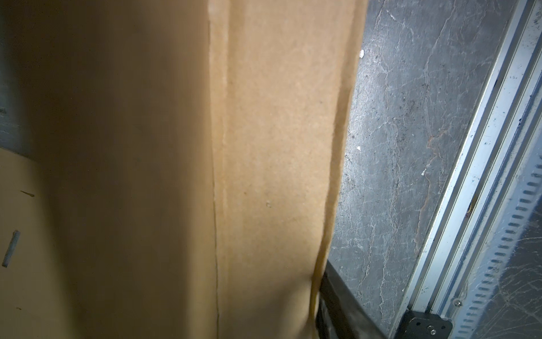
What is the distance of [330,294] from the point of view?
6.7 centimetres

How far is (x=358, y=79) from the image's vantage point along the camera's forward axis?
214 mm

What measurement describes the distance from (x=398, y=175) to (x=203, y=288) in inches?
10.06

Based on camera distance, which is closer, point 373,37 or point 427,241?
point 373,37

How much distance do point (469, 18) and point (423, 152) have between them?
142 mm

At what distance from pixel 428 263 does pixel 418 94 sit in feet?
0.73

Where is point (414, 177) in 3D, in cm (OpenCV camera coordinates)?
(18.3, 0.9, 24.8)

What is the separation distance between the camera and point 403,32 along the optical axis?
204mm

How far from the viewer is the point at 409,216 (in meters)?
0.26

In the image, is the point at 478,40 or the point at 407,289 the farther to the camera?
the point at 407,289

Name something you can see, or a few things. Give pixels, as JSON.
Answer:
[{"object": "cardboard", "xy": [277, 175]}]

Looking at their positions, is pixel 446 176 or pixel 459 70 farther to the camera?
pixel 446 176

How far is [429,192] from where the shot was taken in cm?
25.4

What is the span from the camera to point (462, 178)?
25.1cm

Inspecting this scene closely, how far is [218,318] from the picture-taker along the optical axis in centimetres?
7.9

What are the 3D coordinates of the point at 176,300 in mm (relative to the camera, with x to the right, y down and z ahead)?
(-37, 47, 77)

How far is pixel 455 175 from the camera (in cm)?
25.0

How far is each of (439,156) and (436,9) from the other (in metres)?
0.15
